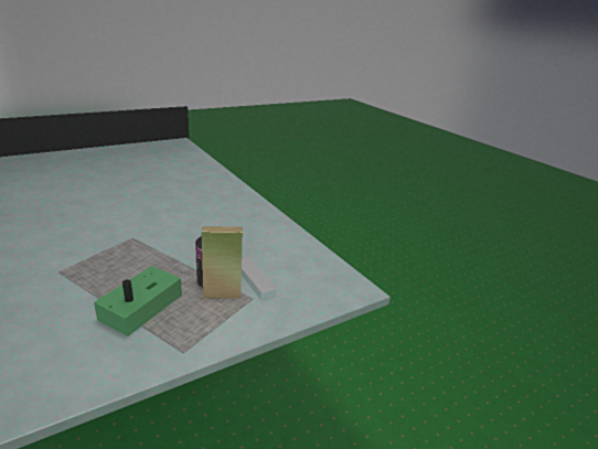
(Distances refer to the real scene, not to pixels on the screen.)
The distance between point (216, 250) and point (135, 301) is 8.0 inches.
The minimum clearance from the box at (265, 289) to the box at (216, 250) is 1.3 inches.
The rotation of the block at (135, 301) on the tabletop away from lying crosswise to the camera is 63°.
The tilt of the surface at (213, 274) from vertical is 0°.
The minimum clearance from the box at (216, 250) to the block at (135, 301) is 2.0 inches.
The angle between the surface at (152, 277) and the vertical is 89°.
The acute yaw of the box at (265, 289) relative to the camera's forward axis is 34°.
